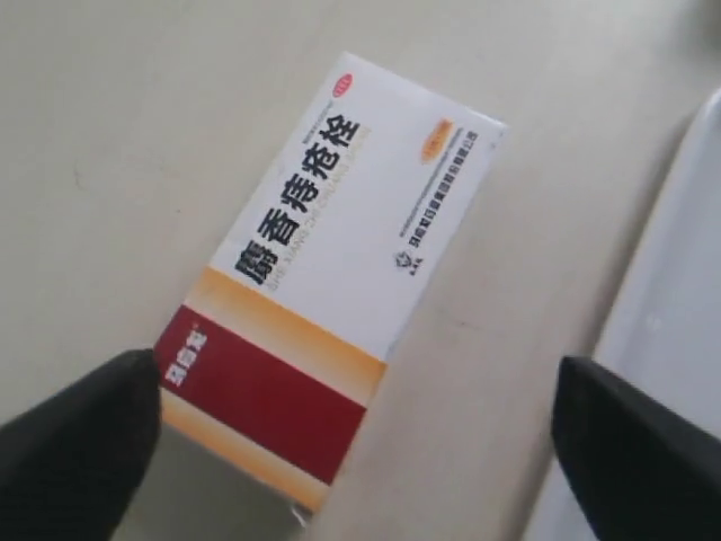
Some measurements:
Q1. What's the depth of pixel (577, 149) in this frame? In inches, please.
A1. approximately 7.7 in

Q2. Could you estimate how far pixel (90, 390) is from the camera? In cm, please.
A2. approximately 9.5 cm

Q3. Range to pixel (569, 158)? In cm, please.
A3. approximately 19.5 cm

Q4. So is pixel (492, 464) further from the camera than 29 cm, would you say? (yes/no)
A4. no

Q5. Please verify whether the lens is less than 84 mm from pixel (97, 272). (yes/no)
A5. no

